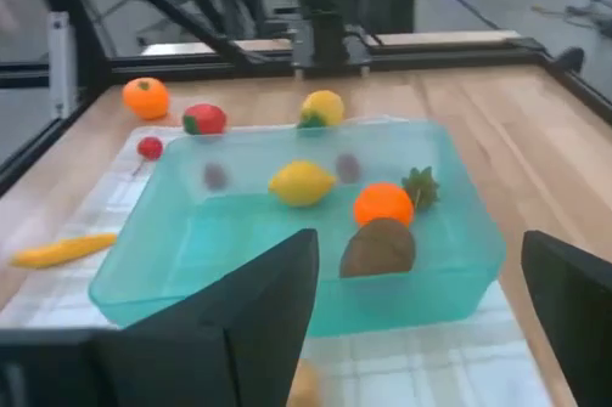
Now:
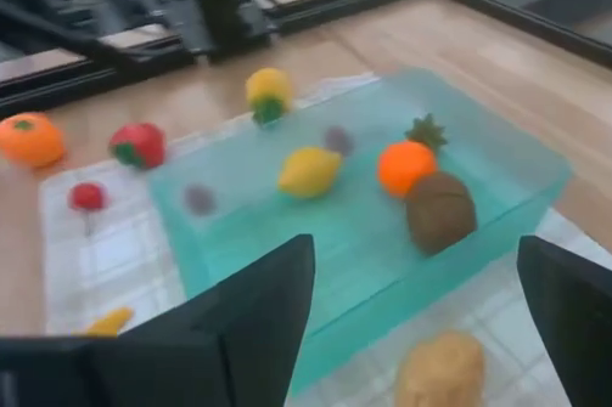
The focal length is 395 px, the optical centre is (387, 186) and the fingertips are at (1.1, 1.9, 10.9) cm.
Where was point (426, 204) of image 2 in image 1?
[364, 241]
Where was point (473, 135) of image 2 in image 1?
[459, 201]
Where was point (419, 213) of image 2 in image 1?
[355, 246]
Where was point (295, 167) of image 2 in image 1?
[284, 175]
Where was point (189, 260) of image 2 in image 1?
[172, 217]
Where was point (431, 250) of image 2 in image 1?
[344, 275]
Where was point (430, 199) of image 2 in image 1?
[365, 238]
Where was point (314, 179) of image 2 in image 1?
[299, 191]
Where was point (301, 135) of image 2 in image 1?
[319, 153]
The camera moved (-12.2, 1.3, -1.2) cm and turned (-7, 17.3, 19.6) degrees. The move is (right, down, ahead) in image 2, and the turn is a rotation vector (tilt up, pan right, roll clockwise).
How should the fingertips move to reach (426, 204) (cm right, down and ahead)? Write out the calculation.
In image 1: (364, 241)
Lens distortion: small
With the camera's turn undone = (364, 241) rotated by (7, -17.3, -19.6) degrees = (255, 221)
Parallax in x = 255 - 426 = -171 px
Pixels from centre = 255 - 387 = -132 px
Depth = (focal length · move right - pixels from centre · move ahead) / parallax = (395 · (-12.2) - (-132) · (-1.2)) / (-171) = (-4819 - 158.4) / (-171) = -4977.4 / (-171) = 29.1 cm
Right of the camera = (x - centre x) · depth / focal length = (426 - 387) · 29.1 / 395 = 2.9 cm
Down from the camera = (y - centre y) · depth / focal length = (204 - 186) · 29.1 / 395 = 1.3 cm
Offset = (right, down, depth) - fingertips = (2.9, 1.3, 29.1) - (1.1, 1.9, 10.9) = (1.8, -0.6, 18.2) cm
If I closed now, would that point be between the fingertips? no
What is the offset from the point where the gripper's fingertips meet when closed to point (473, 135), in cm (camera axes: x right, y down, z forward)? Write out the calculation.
In image 1: (459, 201)
Lens distortion: small
With the camera's turn undone = (459, 201) rotated by (7, -17.3, -19.6) degrees = (334, 149)
Parallax in x = 334 - 473 = -139 px
Pixels from centre = 334 - 387 = -53 px
Depth = (focal length · move right - pixels from centre · move ahead) / parallax = (395 · (-12.2) - (-53) · (-1.2)) / (-139) = (-4819 - 63.6) / (-139) = -4882.6 / (-139) = 35.1 cm
Right of the camera = (x - centre x) · depth / focal length = (473 - 387) · 35.1 / 395 = 7.6 cm
Down from the camera = (y - centre y) · depth / focal length = (135 - 186) · 35.1 / 395 = -4.5 cm
Offset = (right, down, depth) - fingertips = (7.6, -4.5, 35.1) - (1.1, 1.9, 10.9) = (6.5, -6.4, 24.2) cm
If I closed now, would that point be between the fingertips? no
